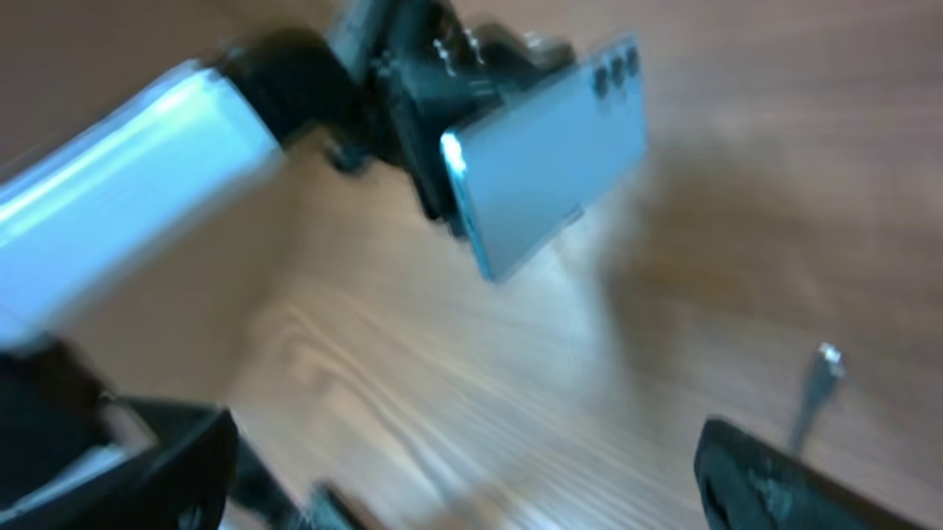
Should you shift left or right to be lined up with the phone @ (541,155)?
right
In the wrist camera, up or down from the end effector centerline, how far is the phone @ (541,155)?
up by 24 mm
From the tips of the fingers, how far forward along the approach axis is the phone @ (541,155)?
153 mm
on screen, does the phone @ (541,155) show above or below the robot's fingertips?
above
